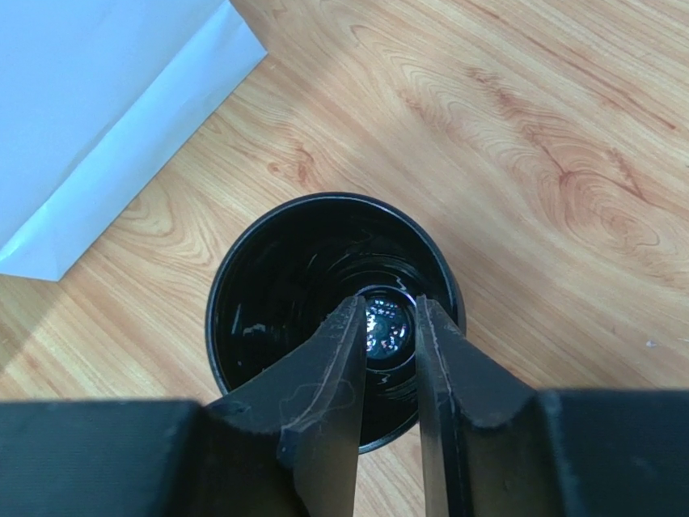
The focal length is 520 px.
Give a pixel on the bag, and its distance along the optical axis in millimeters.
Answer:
(38, 95), 258 millimeters

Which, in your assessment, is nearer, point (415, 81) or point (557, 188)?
point (557, 188)

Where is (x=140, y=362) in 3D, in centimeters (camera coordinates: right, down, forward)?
(-12.8, 6.6, 34.2)

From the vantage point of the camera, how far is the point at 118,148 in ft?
1.054

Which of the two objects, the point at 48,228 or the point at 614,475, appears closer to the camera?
the point at 614,475

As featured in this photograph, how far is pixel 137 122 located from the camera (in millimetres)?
317

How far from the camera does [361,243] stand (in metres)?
0.221

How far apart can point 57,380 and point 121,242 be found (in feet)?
0.321

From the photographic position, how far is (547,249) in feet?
0.933

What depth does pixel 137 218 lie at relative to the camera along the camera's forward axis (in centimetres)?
36.1

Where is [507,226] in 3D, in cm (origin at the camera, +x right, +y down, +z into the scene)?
(9.4, -1.8, 29.3)

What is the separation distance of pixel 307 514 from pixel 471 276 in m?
0.243

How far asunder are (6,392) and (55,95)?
0.698 ft

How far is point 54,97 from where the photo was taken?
0.870 feet

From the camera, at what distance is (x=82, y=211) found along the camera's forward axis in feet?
1.104

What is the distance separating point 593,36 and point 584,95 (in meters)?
0.039

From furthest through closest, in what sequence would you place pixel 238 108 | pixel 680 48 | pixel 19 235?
pixel 238 108 → pixel 19 235 → pixel 680 48

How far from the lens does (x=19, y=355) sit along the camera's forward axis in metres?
0.367
